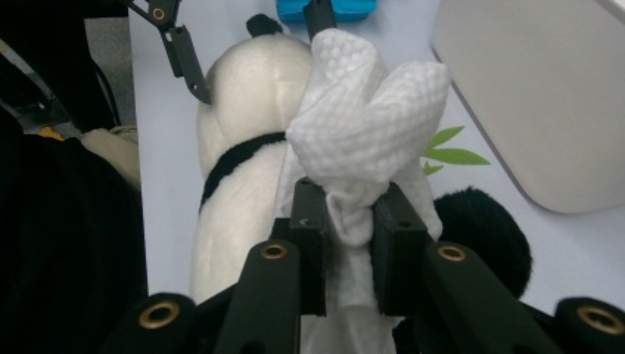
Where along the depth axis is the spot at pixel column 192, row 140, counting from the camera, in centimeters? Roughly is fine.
Approximately 31 centimeters.
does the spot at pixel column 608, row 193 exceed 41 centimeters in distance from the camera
no
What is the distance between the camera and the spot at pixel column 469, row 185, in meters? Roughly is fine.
0.28 meters.
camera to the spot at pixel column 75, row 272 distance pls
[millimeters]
Looks like 300 millimeters.
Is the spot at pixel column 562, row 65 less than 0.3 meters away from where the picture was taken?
yes
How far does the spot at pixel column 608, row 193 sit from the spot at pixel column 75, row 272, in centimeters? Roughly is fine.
44 centimeters
